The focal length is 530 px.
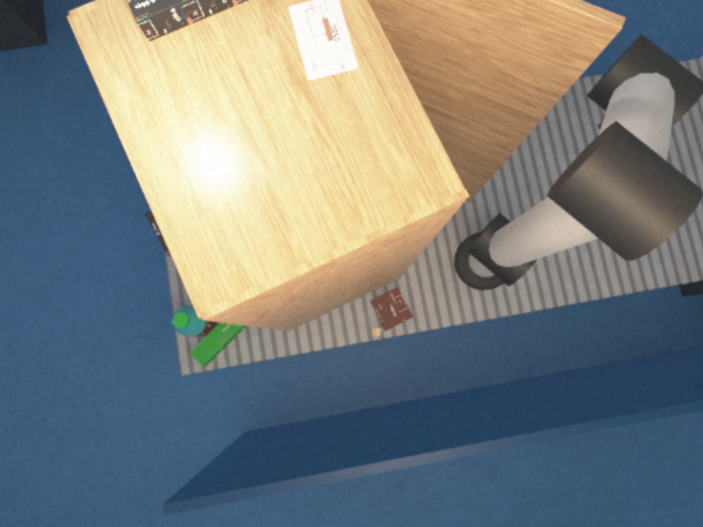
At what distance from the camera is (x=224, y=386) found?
183.3cm

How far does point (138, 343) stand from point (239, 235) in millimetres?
1502

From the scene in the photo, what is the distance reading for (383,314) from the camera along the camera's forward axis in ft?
3.98

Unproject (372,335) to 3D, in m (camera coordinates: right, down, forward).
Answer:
(0.049, 0.167, 1.215)

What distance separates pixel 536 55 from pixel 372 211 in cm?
32.5

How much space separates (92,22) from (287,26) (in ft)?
0.67

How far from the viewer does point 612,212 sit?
54.1cm

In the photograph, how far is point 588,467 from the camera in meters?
1.80

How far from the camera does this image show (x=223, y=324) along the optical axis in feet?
3.94

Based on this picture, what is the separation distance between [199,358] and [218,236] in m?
0.73

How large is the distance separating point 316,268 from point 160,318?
1490mm

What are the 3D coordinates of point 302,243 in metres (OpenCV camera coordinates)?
(-0.050, -0.020, 0.526)

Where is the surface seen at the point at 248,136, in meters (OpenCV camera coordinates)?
(-0.106, -0.130, 0.542)

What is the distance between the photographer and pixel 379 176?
53.7 cm

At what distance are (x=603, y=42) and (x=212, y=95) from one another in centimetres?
43.8

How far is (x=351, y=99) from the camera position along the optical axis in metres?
0.55

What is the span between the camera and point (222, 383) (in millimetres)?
1834

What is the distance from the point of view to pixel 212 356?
3.919 ft
